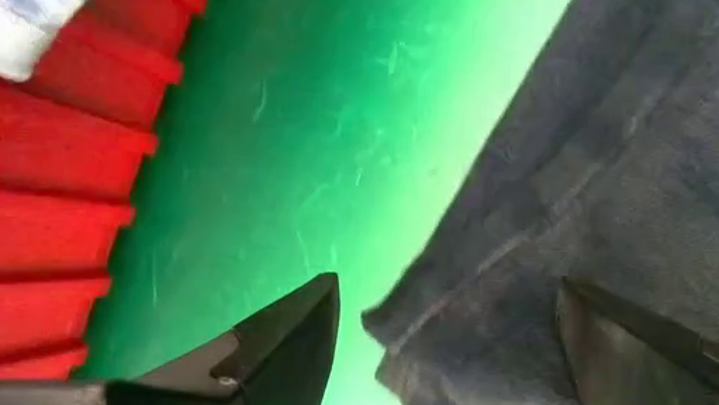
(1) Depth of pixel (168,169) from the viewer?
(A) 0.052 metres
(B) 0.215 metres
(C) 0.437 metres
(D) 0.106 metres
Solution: B
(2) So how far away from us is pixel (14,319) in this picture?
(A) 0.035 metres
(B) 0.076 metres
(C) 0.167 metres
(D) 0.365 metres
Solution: C
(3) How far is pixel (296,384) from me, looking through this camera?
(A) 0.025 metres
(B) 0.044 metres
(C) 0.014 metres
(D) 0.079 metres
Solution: D
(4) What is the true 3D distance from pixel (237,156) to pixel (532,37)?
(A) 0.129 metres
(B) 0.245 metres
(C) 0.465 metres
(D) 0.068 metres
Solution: A
